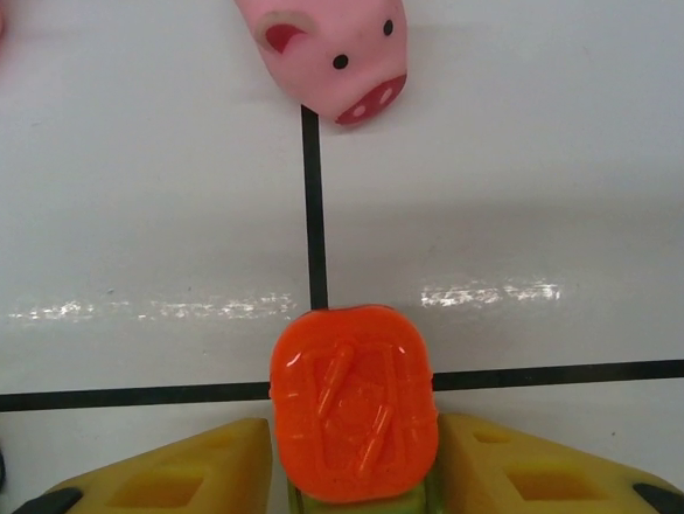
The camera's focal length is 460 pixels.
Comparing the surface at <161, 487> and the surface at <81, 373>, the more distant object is the surface at <81, 373>.
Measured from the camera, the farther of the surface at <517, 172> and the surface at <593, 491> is the surface at <517, 172>.
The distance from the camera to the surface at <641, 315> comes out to 102 millimeters.
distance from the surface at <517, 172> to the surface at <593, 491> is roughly 68 millimeters
